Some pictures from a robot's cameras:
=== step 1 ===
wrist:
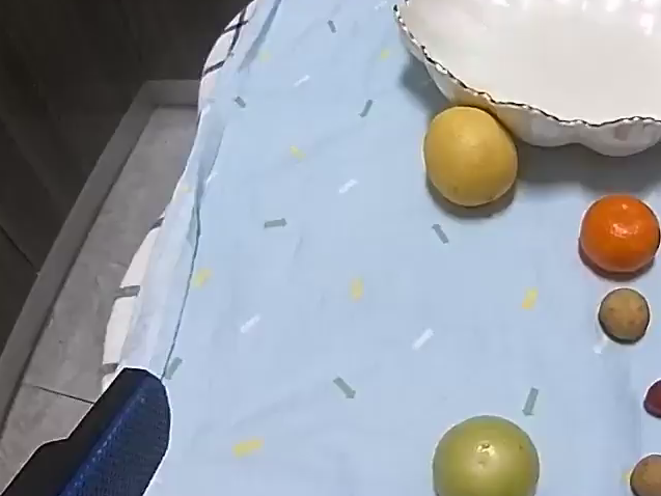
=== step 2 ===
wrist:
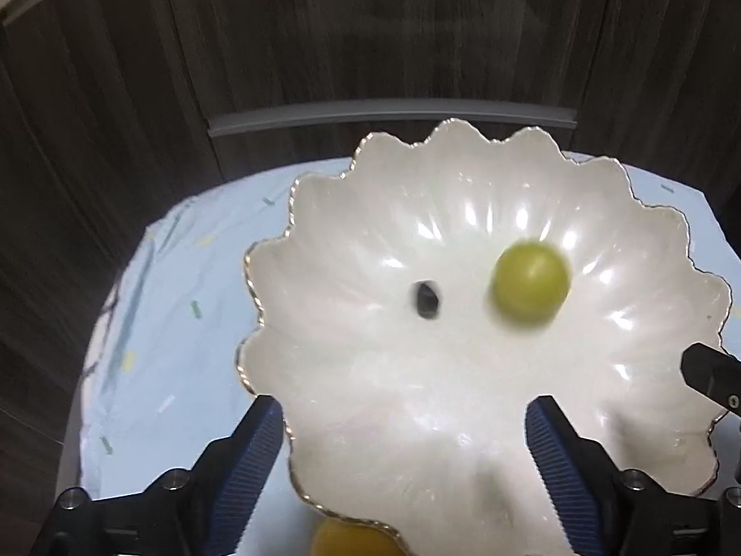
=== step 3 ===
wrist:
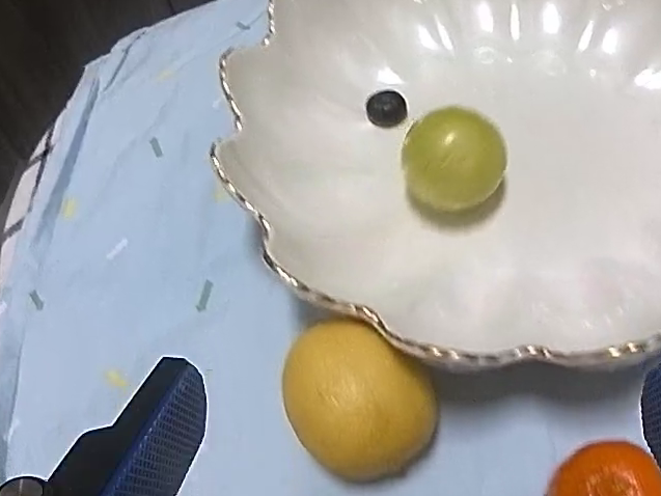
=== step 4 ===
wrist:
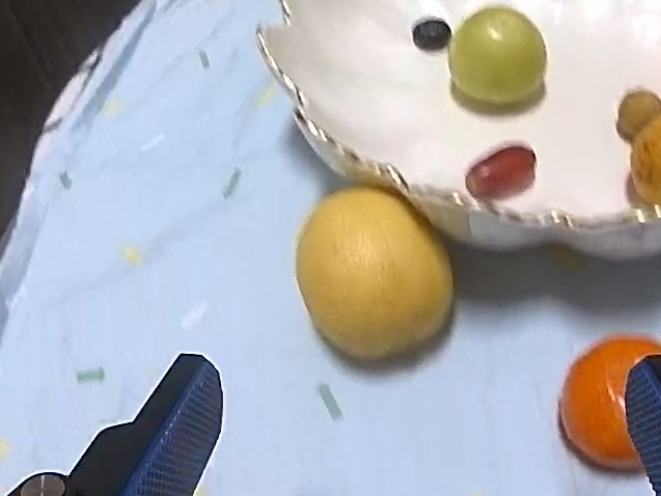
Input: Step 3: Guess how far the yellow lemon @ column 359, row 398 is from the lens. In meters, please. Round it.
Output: Somewhere near 0.21 metres.
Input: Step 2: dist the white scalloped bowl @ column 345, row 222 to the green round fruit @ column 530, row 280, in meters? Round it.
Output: About 0.12 metres, straight-line.
